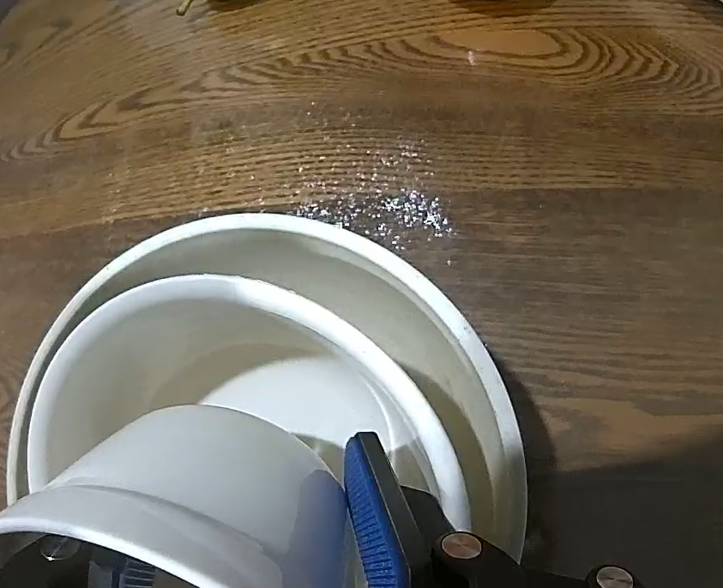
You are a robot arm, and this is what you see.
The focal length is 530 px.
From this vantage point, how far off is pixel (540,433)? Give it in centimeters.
Approximately 15.4 centimeters.
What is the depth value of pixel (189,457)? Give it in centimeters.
Approximately 8.9 centimeters.
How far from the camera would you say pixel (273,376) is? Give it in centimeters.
Approximately 14.8 centimeters.
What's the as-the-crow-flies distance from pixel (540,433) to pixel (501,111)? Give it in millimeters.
Approximately 118 millimeters.
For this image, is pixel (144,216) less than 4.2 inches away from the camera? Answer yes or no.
No.
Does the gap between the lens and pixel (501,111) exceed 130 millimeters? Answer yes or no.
Yes.
